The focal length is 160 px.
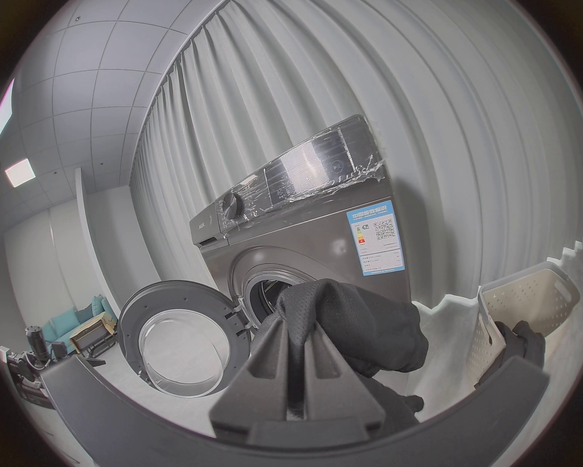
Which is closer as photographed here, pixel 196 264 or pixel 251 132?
pixel 251 132

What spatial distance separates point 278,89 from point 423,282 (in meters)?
1.299

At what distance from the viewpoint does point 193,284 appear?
434mm

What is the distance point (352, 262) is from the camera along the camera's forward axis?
25.2cm

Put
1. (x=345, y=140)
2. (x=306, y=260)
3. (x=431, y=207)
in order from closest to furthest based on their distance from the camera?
(x=345, y=140), (x=306, y=260), (x=431, y=207)

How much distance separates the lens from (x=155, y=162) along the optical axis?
5.324 feet

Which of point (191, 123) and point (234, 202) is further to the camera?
point (191, 123)

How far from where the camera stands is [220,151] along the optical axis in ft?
3.288

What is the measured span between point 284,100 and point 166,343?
1167 mm

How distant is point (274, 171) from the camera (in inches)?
10.71

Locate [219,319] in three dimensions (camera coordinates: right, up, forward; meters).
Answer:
(-0.231, -0.277, 0.447)

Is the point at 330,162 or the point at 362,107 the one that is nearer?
the point at 330,162

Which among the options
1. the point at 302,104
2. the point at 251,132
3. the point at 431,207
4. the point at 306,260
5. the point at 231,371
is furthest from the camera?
the point at 251,132

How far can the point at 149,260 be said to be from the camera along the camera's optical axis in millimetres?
2984

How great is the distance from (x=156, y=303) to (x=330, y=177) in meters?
0.557

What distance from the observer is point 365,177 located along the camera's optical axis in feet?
0.629

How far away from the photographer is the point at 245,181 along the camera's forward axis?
0.317 meters

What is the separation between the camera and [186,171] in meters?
1.248

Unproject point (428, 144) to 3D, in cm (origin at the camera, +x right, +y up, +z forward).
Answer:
(62.3, 40.5, 51.8)

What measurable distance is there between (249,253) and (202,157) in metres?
1.236

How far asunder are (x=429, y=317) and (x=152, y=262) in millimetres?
4737

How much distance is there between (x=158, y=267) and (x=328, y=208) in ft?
13.520

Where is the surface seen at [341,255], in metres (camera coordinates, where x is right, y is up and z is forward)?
(0.083, -0.036, 0.258)
